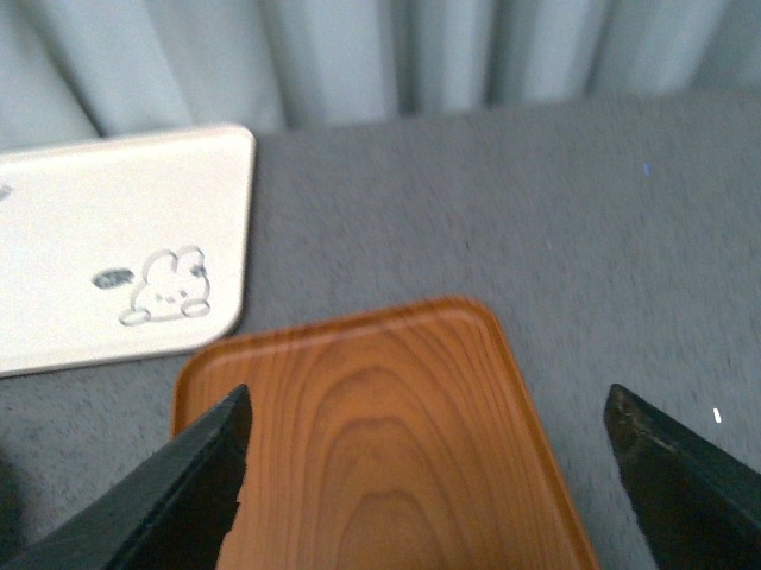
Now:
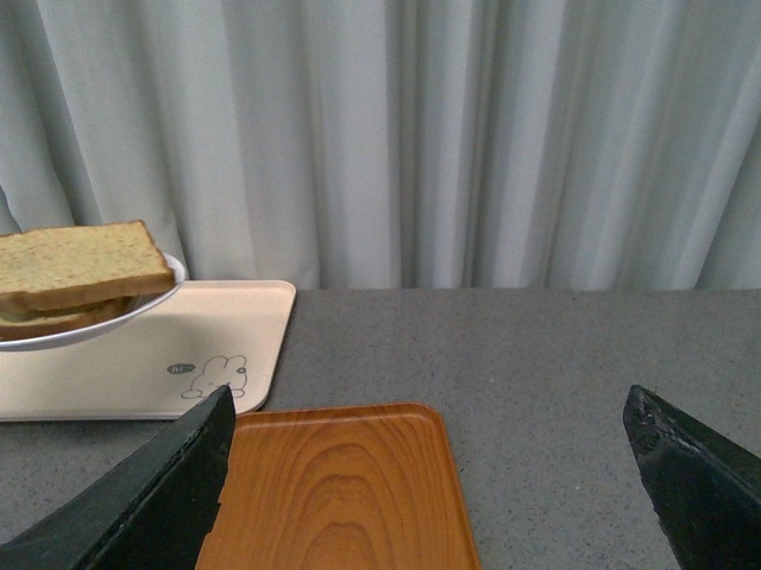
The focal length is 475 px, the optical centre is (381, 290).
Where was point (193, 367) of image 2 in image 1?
[130, 275]
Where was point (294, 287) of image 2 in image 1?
[250, 133]
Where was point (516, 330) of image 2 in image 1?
[569, 165]
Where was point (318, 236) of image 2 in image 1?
[272, 51]
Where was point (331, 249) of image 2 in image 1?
[295, 70]
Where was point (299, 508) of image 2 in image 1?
[316, 479]
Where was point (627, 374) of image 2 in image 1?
[732, 215]
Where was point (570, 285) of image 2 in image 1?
[626, 89]
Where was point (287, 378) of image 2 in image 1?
[265, 273]
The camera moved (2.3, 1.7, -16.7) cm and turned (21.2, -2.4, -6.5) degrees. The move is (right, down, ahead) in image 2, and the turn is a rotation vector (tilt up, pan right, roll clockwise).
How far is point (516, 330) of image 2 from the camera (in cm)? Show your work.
Same point in image 1: (569, 165)
Lens distortion: small
Corrected for the turn = (569, 165) rotated by (-21.2, 2.4, 6.5) degrees = (592, 366)
Disparity in x = 592 - 516 = 76 px
Pixels from centre = 592 - 381 = 211 px
Depth = (focal length · move right - pixels from centre · move ahead) / disparity = (475 · 2.3 - 211 · (-16.7)) / 76 = (1092.5 - (-3523.7)) / 76 = 4616.2 / 76 = 60.7 cm
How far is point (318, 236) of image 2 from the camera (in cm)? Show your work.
Same point in image 1: (272, 51)
Lens distortion: small
Corrected for the turn = (272, 51) rotated by (-21.2, 2.4, 6.5) degrees = (318, 237)
Disparity in y = 237 - 236 = 1 px, too small to triangulate
Depth by eye ≈ 68.6 cm
